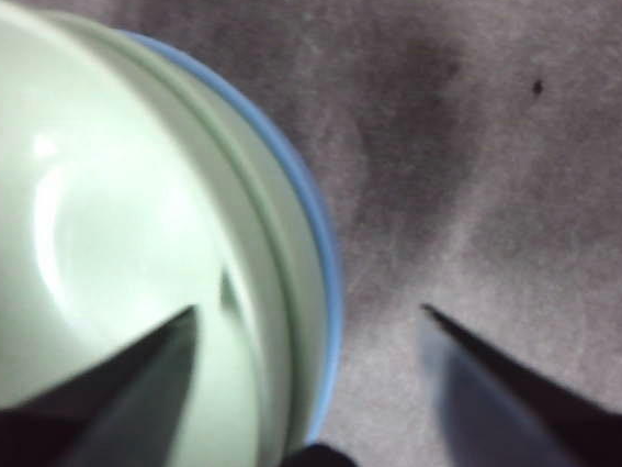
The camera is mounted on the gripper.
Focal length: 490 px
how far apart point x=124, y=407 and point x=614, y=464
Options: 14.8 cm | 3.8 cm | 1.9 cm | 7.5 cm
7.5 cm
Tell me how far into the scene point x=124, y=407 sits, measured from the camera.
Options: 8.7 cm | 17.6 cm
8.7 cm
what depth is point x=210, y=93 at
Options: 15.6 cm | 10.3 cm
10.3 cm
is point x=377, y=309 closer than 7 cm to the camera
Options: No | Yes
No
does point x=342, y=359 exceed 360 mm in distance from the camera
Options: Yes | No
No
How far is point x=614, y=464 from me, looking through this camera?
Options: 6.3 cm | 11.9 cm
6.3 cm
